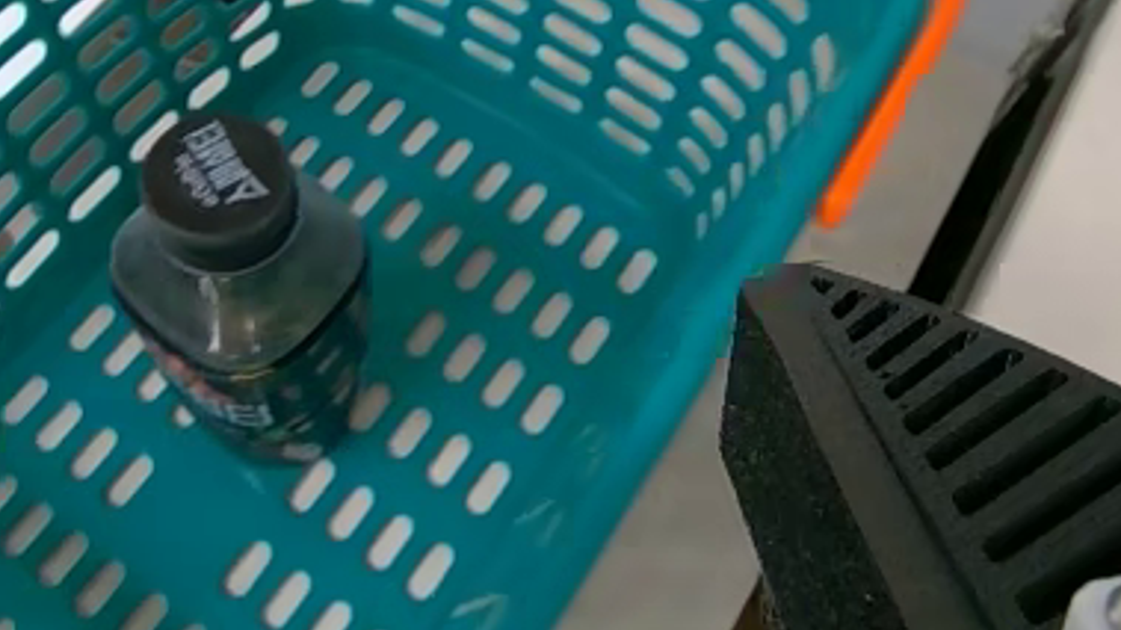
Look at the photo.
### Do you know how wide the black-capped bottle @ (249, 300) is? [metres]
roughly 0.070 m

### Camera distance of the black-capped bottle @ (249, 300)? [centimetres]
Approximately 31.2 cm.

